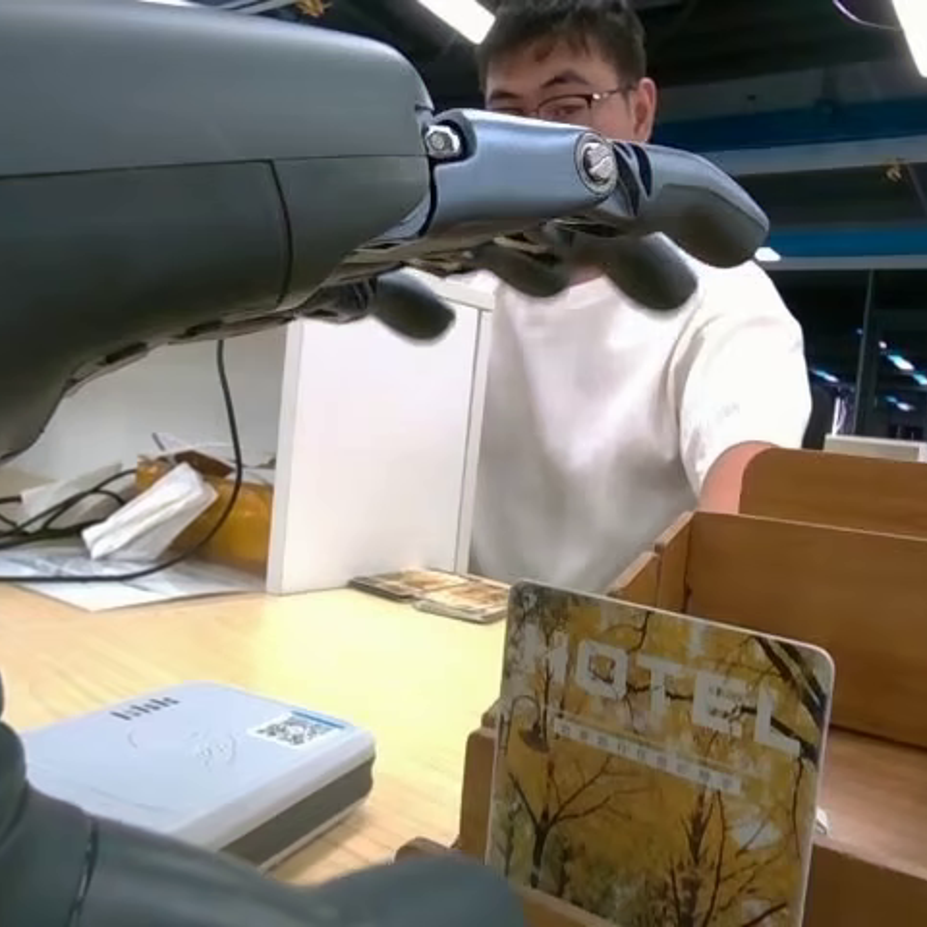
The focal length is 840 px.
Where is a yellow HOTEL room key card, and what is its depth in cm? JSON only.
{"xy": [661, 765], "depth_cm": 12.0}
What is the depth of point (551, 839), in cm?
12.8
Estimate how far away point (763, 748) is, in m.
0.113
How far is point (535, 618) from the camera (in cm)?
13.1
